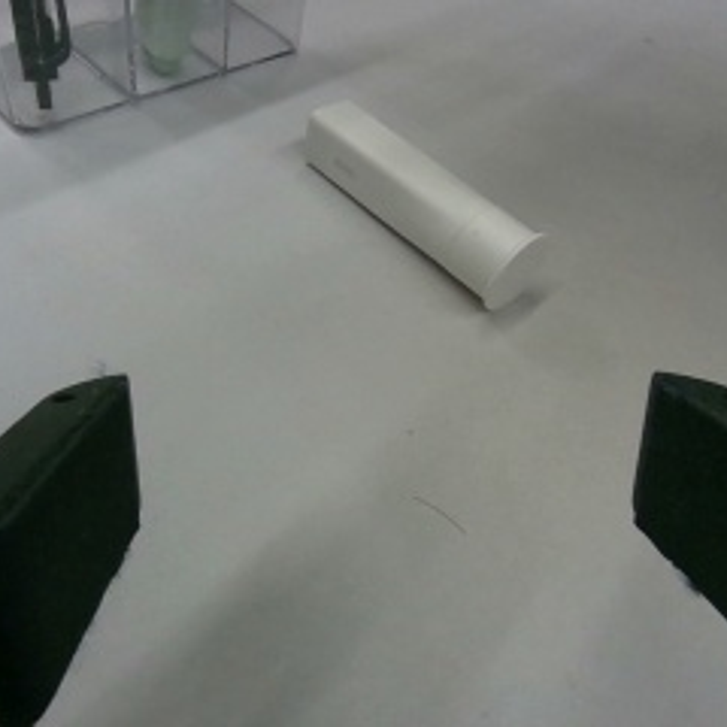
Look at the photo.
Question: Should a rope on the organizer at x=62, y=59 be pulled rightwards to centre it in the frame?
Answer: yes

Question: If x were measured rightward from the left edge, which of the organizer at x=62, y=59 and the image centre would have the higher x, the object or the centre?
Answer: the centre

